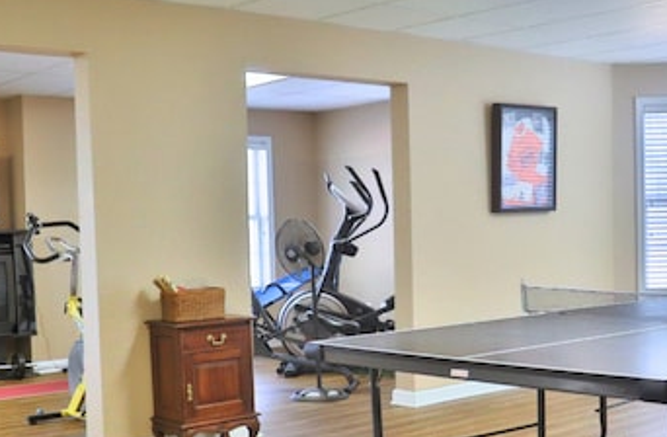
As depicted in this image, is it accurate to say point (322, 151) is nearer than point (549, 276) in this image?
No

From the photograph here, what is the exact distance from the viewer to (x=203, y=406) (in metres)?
5.31

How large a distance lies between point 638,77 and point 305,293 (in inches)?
130

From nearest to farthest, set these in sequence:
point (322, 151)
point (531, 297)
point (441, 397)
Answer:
point (531, 297), point (441, 397), point (322, 151)

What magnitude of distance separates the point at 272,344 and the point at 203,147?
446 centimetres

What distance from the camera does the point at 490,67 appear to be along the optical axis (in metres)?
7.19

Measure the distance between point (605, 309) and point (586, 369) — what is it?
1971 millimetres

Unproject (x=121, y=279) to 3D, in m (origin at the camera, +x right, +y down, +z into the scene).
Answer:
(-1.10, 0.32, 5.39)

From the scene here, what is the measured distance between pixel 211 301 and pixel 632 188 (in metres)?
4.09

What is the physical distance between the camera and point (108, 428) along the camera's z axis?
5.32 m

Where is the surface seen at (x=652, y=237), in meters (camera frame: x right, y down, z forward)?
(2.56, 0.15, 8.11)

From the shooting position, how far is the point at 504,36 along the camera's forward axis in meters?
6.74

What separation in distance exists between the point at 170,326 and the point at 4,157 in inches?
181

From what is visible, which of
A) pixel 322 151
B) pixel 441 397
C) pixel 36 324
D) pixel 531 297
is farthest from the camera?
pixel 322 151

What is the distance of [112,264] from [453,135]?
2.67 metres

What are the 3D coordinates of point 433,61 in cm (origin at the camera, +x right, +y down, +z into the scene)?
(67, -104, 684)

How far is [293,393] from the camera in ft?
24.6

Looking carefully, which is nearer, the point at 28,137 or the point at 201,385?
the point at 201,385

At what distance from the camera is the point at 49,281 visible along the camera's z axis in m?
9.13

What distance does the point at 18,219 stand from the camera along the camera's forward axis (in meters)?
9.14

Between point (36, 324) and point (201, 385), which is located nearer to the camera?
point (201, 385)

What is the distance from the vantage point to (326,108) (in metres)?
10.4

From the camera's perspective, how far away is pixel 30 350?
908 cm
